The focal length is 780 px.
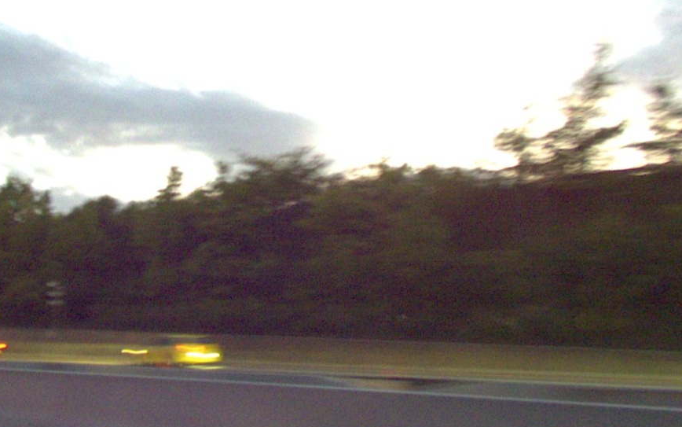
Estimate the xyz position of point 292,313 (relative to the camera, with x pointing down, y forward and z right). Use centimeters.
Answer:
(510, 4170, -255)

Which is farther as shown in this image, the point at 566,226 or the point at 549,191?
the point at 549,191

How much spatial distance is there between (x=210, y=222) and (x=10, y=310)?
17.2 m

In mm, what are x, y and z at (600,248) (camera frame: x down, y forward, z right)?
(1556, 35931, 10542)

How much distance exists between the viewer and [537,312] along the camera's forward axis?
3427cm

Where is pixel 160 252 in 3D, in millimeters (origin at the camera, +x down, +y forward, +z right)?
(2361, 50905, -11826)

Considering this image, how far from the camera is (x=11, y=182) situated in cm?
6763

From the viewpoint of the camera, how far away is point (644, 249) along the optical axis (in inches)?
1392

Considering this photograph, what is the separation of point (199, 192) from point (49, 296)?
12.5 m

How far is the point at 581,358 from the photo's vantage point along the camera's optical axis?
31278 millimetres

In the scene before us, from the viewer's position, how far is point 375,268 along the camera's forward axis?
135 ft

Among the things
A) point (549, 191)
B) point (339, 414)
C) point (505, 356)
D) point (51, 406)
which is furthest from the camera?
point (549, 191)

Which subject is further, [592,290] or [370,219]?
[370,219]

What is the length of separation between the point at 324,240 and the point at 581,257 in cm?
1587

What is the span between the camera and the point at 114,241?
6153cm

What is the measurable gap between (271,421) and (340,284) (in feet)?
114

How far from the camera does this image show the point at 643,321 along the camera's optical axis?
3381 centimetres

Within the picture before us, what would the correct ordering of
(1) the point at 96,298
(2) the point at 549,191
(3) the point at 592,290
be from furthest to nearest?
(1) the point at 96,298 → (2) the point at 549,191 → (3) the point at 592,290

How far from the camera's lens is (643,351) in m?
30.3

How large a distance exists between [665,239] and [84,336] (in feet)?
100

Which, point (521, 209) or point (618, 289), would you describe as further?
point (521, 209)

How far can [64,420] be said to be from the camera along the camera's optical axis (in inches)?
308

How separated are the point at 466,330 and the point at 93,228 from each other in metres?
31.4
